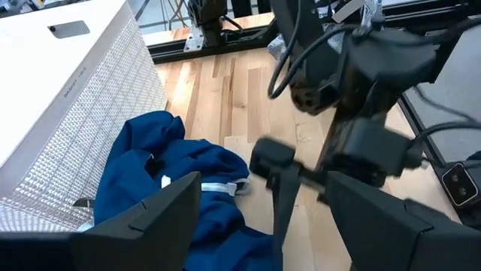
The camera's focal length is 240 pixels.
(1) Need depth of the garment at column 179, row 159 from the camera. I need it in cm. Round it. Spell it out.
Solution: thirty-four centimetres
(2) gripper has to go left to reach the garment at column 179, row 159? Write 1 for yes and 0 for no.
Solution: 1
